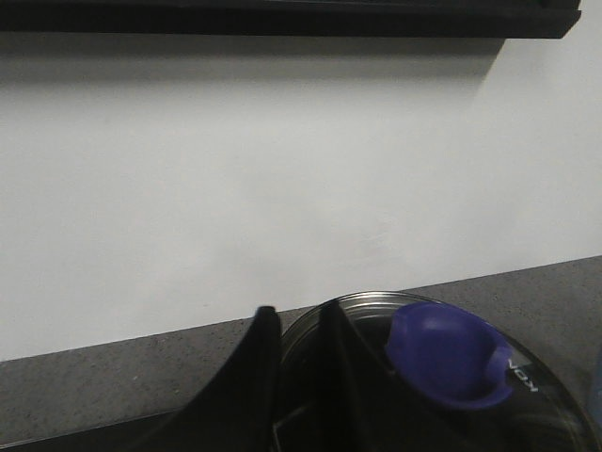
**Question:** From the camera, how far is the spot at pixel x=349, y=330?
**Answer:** 0.11 meters

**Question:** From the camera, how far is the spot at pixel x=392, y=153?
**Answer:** 0.47 meters

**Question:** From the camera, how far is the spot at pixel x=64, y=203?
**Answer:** 0.39 meters

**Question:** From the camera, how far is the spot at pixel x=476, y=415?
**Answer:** 0.07 meters

